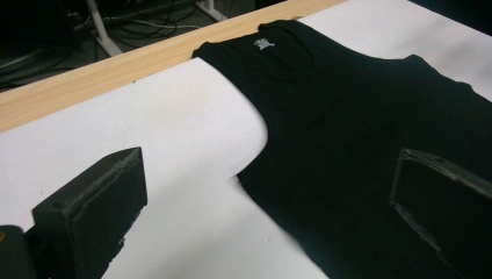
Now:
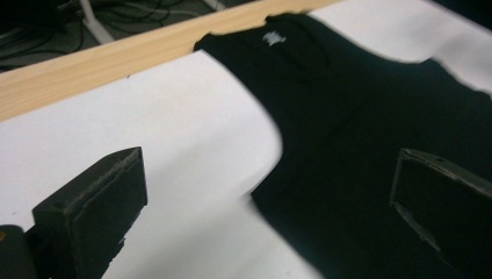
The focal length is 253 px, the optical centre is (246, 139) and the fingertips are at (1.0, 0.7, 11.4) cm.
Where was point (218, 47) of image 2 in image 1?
[214, 53]
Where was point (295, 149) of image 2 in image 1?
[278, 138]
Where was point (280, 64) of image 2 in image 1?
[268, 66]
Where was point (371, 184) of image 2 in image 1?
[349, 167]
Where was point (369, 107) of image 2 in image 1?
[350, 100]
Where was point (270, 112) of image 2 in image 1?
[258, 108]
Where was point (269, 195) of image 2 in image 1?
[253, 177]
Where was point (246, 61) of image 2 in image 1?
[238, 64]
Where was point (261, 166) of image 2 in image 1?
[248, 153]
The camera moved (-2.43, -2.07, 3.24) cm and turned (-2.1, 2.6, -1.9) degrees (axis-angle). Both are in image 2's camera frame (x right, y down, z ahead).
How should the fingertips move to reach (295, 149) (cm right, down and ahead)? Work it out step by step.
In image 1: (278, 138)
Lens distortion: small
Without the rotation = (278, 138) rotated by (2.1, -2.6, 1.9) degrees = (267, 130)
Shift in x = 267 - 295 = -28 px
Pixels from centre = 267 - 246 = 21 px
Depth = (focal length * move right - pixels from centre * move ahead) / shift = (253 * (-2.43) - 21 * 3.24) / (-28) = (-614.79 - 68.04) / (-28) = -682.83 / (-28) = 24.4 cm
Right of the camera = (x - centre x) * depth / focal length = (295 - 246) * 24.4 / 253 = 4.7 cm
Down from the camera = (y - centre y) * depth / focal length = (149 - 139) * 24.4 / 253 = 1.0 cm
Offset = (right, down, depth) - fingertips = (4.7, 1.0, 24.4) - (1.0, 0.7, 11.4) = (3.7, 0.3, 13.0) cm
Between the fingers? no
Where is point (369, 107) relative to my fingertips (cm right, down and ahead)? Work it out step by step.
In image 1: (350, 100)
Lens distortion: small
Without the rotation = (350, 100) rotated by (2.1, -2.6, 1.9) degrees = (339, 94)
Shift in x = 339 - 369 = -30 px
Pixels from centre = 339 - 246 = 93 px
Depth = (focal length * move right - pixels from centre * move ahead) / shift = (253 * (-2.43) - 93 * 3.24) / (-30) = (-614.79 - 301.32) / (-30) = -916.11 / (-30) = 30.5 cm
Right of the camera ~ 15.0 cm
Down from the camera ~ -3.9 cm
Offset = (right, down, depth) - fingertips = (15.0, -3.9, 30.5) - (1.0, 0.7, 11.4) = (14.0, -4.6, 19.1) cm
Between the fingers? no
